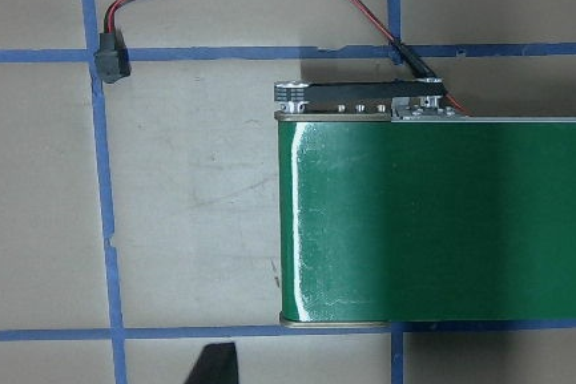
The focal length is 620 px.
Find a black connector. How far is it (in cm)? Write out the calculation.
Location: (111, 56)
Edge pixels: (107, 32), (115, 80)
Span in the image = √((115 − 107)² + (80 − 32)²) = 49 px
True span ≈ 3.8 cm
Depth = focal length × true span ÷ span in the image = 620 × 3.8 ÷ 49 = 48.1 cm
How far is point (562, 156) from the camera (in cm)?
43.6
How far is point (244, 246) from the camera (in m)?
0.52
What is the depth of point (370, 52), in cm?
49.2
